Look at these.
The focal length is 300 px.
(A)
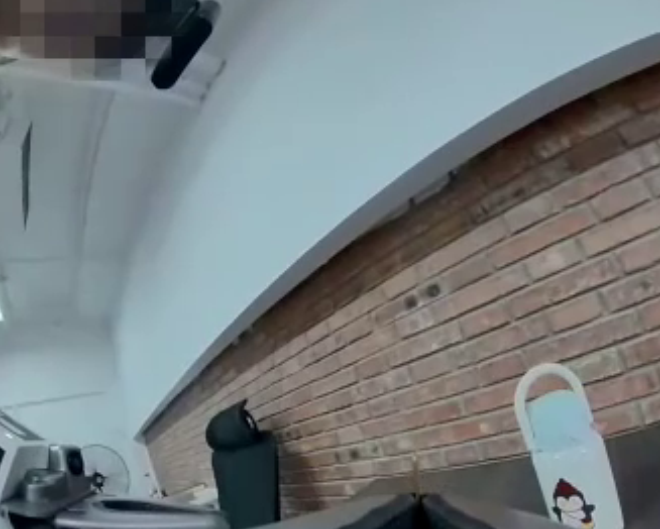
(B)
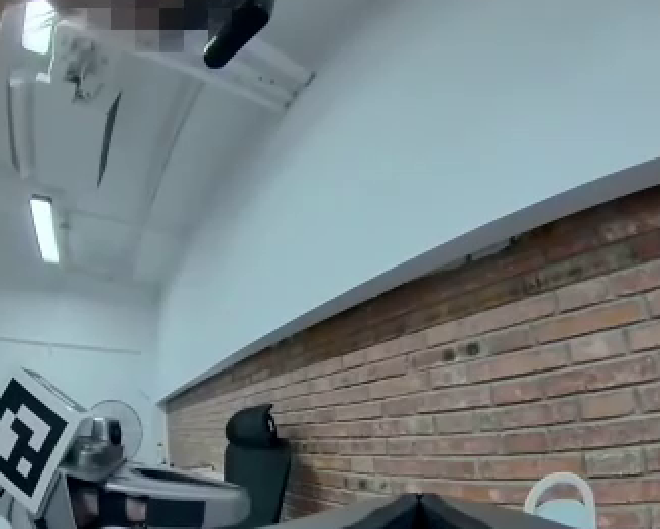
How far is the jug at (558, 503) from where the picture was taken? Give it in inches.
7.5 inches
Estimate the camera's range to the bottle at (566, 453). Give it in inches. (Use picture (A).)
7.7 inches
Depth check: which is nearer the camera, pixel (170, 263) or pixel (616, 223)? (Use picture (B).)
pixel (616, 223)
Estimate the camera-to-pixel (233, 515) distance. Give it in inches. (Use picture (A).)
37.9 inches
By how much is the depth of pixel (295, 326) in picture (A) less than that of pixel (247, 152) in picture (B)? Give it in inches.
46.1 inches
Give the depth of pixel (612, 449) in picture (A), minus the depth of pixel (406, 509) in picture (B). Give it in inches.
9.0 inches
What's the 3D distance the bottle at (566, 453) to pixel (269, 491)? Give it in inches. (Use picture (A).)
39.3 inches
